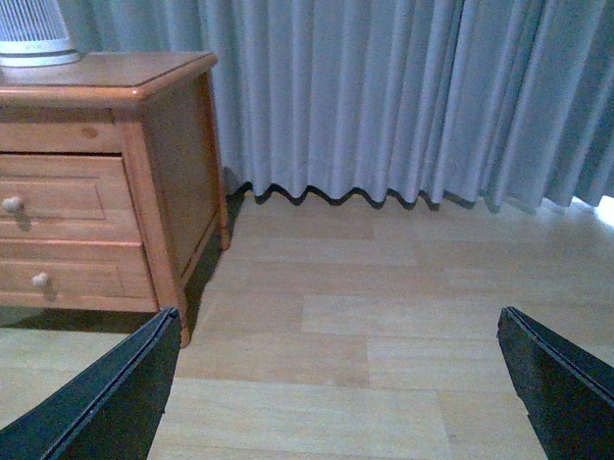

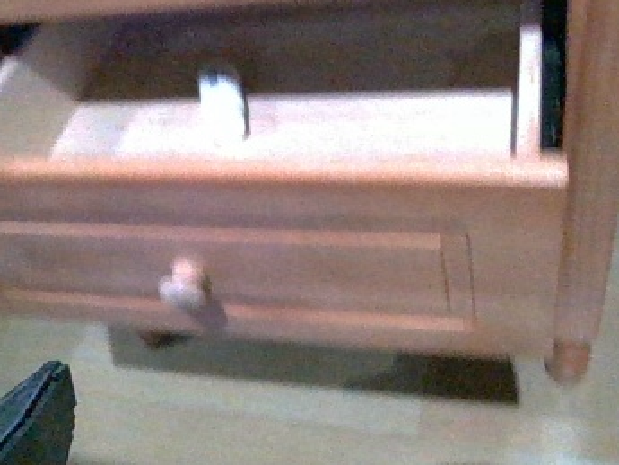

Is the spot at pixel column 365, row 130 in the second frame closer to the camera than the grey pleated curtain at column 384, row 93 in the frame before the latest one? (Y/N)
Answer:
Y.
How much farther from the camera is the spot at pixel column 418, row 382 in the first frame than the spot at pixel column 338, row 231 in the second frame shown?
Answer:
37.2cm.
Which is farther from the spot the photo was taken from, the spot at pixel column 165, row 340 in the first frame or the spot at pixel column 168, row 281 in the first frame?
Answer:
The spot at pixel column 168, row 281 in the first frame.
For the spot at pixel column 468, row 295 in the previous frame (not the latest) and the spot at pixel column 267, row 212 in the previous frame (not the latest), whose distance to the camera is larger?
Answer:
The spot at pixel column 267, row 212 in the previous frame (not the latest).
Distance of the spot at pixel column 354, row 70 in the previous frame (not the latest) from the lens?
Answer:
Approximately 103.1cm.
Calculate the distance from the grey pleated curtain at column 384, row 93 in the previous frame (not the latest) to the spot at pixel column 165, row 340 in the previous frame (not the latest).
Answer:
Approximately 108.4cm.
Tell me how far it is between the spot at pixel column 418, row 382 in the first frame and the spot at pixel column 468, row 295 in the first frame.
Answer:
Approximately 30.6cm.
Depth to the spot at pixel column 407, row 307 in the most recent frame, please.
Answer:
Approximately 38.6cm.
